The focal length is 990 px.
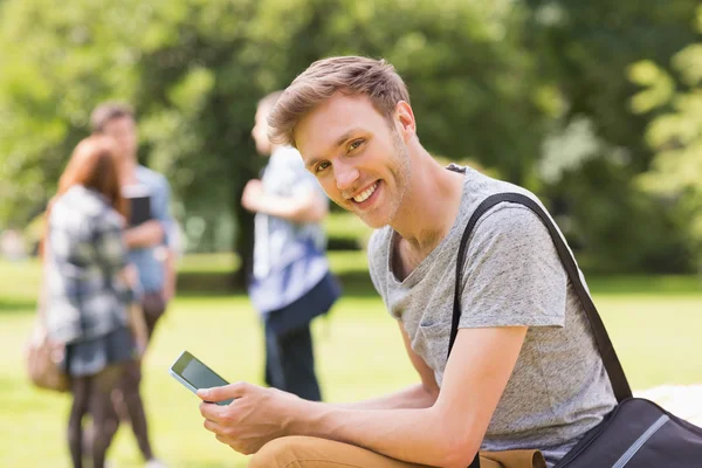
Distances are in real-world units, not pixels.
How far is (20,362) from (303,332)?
23.9 ft

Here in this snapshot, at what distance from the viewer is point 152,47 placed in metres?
22.1

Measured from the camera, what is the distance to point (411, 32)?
2316 centimetres

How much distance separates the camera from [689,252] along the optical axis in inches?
1148

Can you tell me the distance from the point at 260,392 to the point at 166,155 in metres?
20.1

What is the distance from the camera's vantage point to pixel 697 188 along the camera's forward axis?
23.5 meters

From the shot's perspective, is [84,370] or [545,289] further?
[84,370]

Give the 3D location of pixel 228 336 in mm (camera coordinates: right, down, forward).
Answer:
(-1755, 1470, 14156)

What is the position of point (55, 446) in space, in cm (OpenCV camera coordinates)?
(-211, 151, 703)

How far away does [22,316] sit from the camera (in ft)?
58.5

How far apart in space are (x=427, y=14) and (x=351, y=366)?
14.4 m

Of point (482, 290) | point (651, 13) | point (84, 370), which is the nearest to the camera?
point (482, 290)

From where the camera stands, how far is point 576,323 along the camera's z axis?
2.47m

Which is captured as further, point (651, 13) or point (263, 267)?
point (651, 13)

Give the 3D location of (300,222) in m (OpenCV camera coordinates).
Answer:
(-0.30, -0.06, 5.72)

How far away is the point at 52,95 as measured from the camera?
20922 millimetres

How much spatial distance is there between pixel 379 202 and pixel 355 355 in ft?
31.7

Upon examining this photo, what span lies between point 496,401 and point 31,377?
403 centimetres

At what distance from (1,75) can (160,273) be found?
10544mm

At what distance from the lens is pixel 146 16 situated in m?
22.4

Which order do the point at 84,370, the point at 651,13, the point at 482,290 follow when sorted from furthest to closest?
the point at 651,13 → the point at 84,370 → the point at 482,290

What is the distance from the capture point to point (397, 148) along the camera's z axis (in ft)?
8.13
